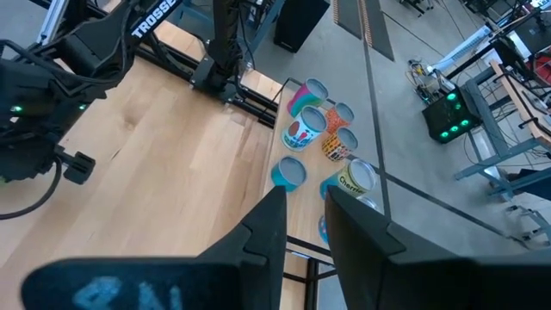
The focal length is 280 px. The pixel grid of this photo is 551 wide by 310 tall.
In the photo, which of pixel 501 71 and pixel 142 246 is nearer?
pixel 142 246

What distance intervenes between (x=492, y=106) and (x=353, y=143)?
391.8 cm

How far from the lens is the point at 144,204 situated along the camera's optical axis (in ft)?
1.781

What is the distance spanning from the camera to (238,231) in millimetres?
69

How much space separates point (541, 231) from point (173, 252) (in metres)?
4.439

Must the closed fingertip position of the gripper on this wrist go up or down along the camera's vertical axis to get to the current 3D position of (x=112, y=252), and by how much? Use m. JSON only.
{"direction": "down", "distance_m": 0.156}

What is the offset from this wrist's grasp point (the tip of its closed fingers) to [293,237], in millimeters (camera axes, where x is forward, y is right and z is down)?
(349, 20, 122)

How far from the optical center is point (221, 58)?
26.54 inches

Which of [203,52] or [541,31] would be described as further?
[541,31]

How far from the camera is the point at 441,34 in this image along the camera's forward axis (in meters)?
5.647

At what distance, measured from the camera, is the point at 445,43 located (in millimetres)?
5494

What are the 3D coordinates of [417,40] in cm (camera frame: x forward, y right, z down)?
(522.9, 273.1, -214.5)

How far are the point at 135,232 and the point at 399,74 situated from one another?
4.287m

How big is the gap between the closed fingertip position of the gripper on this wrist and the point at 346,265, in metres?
0.033

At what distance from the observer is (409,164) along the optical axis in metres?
2.902

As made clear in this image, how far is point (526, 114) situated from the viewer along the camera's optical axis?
2.901 metres

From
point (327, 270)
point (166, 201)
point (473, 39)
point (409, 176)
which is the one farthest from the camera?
point (473, 39)

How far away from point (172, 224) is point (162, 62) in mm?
433

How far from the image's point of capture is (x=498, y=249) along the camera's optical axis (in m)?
2.886

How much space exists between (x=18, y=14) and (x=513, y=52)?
478.8cm

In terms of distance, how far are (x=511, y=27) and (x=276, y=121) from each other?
451.4cm

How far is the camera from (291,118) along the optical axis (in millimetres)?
666

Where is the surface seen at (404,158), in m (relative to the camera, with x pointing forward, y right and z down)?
(2.916, 1.369, 0.059)

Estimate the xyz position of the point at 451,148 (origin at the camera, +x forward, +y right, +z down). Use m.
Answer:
(3.608, 2.325, -0.051)

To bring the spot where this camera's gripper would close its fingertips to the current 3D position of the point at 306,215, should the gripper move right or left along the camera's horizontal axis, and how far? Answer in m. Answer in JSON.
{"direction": "right", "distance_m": 0.052}

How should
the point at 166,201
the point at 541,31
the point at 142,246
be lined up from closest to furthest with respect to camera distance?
the point at 142,246 < the point at 166,201 < the point at 541,31

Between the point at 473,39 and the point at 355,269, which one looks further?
the point at 473,39
